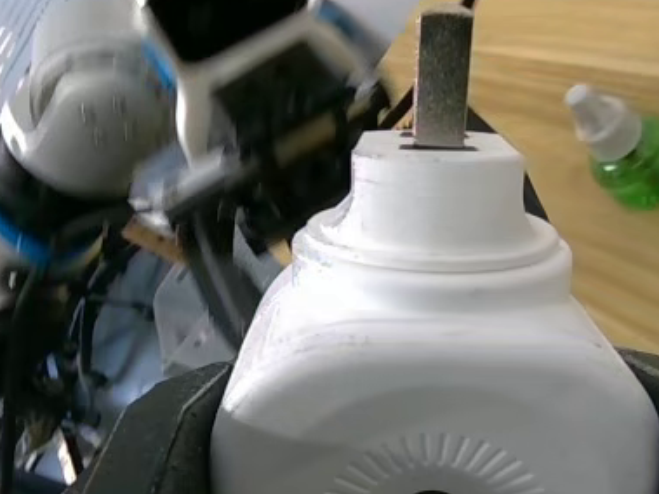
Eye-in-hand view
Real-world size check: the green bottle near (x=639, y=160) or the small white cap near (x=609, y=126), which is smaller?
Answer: The small white cap.
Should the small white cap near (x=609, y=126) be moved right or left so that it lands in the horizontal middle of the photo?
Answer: Left.
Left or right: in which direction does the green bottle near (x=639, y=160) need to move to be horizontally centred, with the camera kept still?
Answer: Left.
